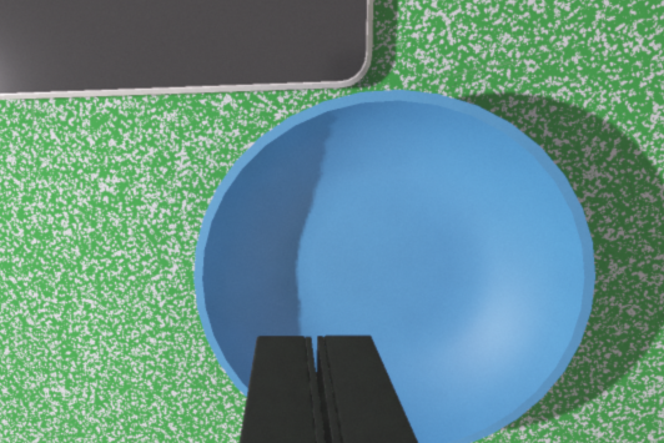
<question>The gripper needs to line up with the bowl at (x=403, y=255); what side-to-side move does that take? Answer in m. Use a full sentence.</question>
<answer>The horizontal offset in the image from the tool tip to the bowl at (x=403, y=255) is 0.041 metres to the right.</answer>
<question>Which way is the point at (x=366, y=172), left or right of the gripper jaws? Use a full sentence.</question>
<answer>To bring the tool in line with the point at (x=366, y=172), nudge it right.</answer>
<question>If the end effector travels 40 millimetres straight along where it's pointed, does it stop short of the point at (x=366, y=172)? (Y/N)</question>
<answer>Y.</answer>
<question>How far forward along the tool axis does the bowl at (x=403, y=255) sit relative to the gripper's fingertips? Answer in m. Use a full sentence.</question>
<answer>Along the gripper's pointing direction, the bowl at (x=403, y=255) lies ahead of the fingertips by 0.094 metres.</answer>
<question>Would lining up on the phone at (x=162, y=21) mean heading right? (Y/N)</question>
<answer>N.</answer>
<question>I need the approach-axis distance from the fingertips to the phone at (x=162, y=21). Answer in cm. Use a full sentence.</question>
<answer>The phone at (x=162, y=21) lies ahead of the gripper tips, along the gripper axis, by 11.2 centimetres.</answer>
